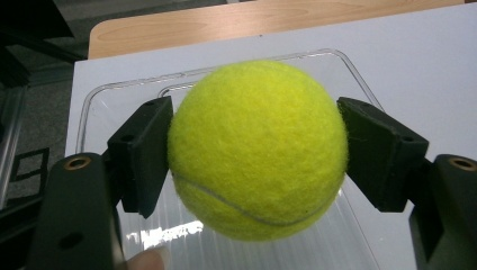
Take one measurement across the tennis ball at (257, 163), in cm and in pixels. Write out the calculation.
Physical size ≈ 5.2 cm
Edges: (257, 61), (257, 240)
Size in pixels = 240 - 61 = 179 px
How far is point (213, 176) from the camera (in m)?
0.062
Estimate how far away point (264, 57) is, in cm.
26.2
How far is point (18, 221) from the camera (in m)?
0.065
